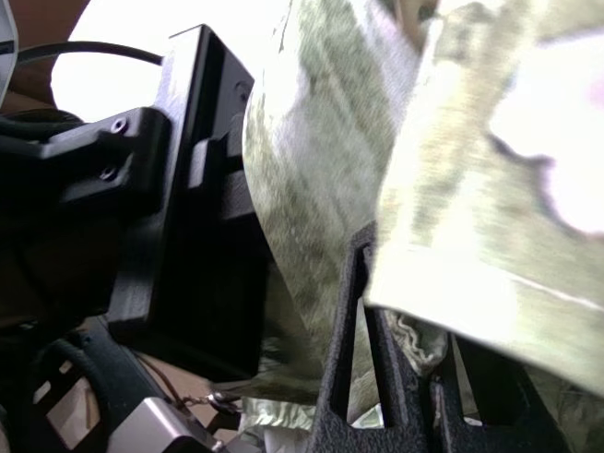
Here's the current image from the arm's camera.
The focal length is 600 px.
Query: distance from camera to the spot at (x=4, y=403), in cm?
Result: 66.0 centimeters
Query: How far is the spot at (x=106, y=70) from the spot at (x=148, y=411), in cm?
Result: 37.0 centimeters
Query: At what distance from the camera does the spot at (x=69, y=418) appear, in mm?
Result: 648 millimeters
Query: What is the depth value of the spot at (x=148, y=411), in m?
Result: 0.595 meters
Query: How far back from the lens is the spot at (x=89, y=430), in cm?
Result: 62.9 centimeters
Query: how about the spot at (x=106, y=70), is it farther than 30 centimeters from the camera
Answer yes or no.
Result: yes
